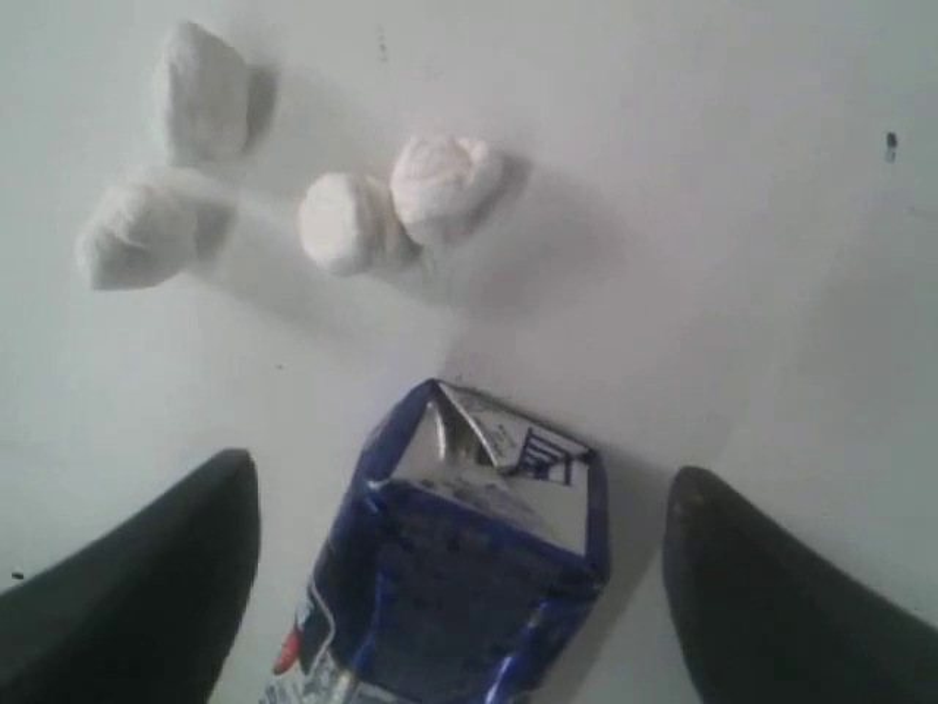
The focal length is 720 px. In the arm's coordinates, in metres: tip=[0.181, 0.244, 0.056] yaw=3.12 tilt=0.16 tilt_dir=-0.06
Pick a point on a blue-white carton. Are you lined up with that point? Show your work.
Blue-white carton: at (469, 574)
Where the gripper would land: (464, 513)
Offset right in the picture ≈ 0.002 m
Offset up in the picture ≈ -0.008 m
Picture right, in the arm's axes = (cos(yaw), sin(yaw)) = (cos(3.12), sin(3.12)) = (-1.000, 0.022)
Picture up, in the arm's axes = (-sin(yaw), cos(yaw)) = (-0.022, -1.000)
Move = offset right * picture right + offset up * picture up = 0.002 * (-1.000, 0.022) + (-0.008) * (-0.022, -1.000) = (-0.002, 0.008) m
Goal = tip + move = (0.181, 0.244) + (-0.002, 0.008) = (0.179, 0.252) m
Distance to move = sqrt((-0.002)^2 + 0.008^2) = 0.008 m
Lined up (within 0.02 m)? 0.008 < 0.02, so yes
